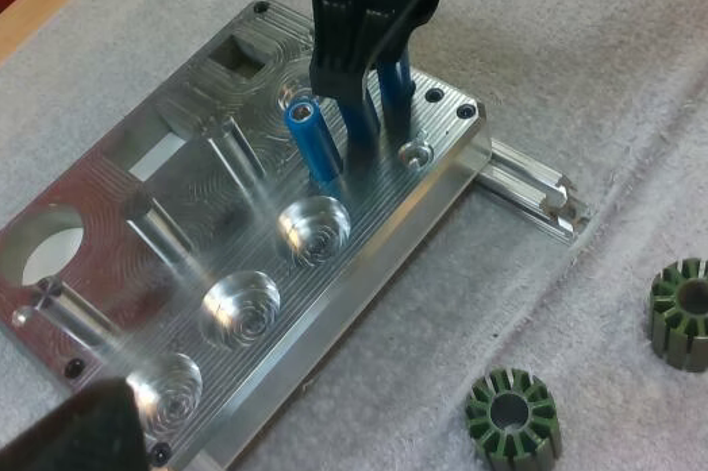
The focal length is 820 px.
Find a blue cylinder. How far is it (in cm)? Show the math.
Position in the image: (304, 118)
Edge pixels: (297, 147), (328, 133)
Span in pixels = sqrt((328 - 297)^2 + (147 - 133)^2) = 34 px
Physical span: about 1.6 cm
Depth = focal length * physical span / span in pixels = 820 * 1.6 / 34 = 38.6 cm
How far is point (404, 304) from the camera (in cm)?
43.3
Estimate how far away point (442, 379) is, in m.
0.41
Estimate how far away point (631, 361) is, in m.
0.39
